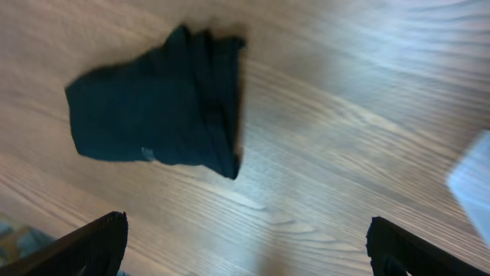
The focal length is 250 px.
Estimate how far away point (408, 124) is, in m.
0.245
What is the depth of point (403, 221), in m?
0.285
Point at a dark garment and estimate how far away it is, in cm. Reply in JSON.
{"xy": [154, 104], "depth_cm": 25.5}
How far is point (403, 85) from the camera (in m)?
0.234
